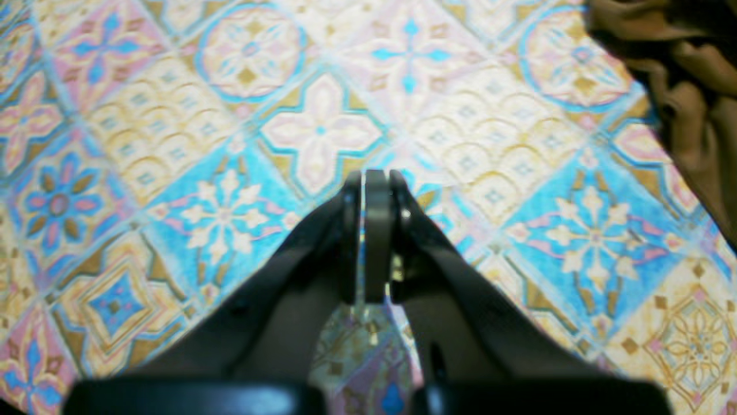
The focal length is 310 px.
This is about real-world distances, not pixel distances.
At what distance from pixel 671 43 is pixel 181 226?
0.355 m

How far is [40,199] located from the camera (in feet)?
0.757

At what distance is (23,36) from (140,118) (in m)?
0.151

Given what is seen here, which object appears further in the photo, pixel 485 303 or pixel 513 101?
pixel 513 101

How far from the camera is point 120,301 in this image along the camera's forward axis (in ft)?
0.694

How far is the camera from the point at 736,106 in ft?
0.629

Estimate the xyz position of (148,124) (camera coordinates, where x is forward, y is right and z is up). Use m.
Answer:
(0.238, -0.173, 0.066)

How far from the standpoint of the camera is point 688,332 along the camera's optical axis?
189 mm

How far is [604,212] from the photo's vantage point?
0.677ft

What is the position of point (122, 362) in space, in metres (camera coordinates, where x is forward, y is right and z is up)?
(0.203, -0.166, -0.100)

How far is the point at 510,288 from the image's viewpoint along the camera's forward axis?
7.86 inches

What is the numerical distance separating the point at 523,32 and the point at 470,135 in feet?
0.308

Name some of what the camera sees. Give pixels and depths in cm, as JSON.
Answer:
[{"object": "t-shirt", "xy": [691, 86], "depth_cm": 20.2}, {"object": "table", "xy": [173, 115], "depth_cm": 23.8}]

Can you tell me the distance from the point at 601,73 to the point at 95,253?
387mm

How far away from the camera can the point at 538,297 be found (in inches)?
7.80

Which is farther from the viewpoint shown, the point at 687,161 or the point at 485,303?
the point at 687,161

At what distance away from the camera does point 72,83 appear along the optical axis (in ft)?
0.819
